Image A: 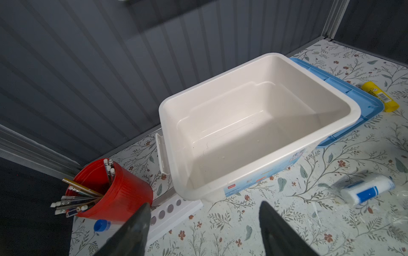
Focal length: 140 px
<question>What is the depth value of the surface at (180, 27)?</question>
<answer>about 40.3 centimetres</answer>
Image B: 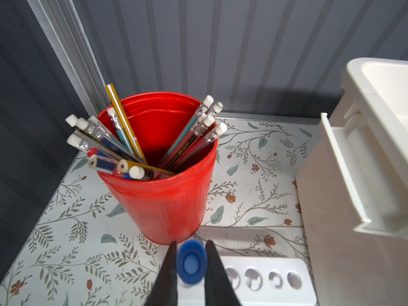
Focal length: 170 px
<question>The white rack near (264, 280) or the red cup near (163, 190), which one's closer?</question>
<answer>the red cup</answer>
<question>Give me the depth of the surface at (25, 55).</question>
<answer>about 23.9 centimetres</answer>
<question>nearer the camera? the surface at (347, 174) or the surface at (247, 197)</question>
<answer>the surface at (347, 174)</answer>
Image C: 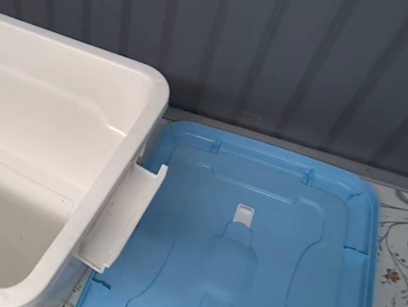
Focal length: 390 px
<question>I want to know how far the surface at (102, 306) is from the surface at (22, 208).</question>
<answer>about 14.6 centimetres</answer>
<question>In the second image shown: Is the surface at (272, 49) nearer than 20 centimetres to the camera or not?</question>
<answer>no</answer>
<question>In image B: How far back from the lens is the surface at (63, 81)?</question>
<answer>about 31.3 centimetres</answer>
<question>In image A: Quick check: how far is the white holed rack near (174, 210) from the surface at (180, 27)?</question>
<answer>about 44.7 centimetres</answer>
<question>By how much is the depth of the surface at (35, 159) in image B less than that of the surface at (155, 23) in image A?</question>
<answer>11.0 centimetres</answer>
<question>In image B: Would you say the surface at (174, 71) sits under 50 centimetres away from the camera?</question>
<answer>yes</answer>
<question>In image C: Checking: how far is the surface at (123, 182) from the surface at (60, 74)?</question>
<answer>about 14.5 centimetres</answer>
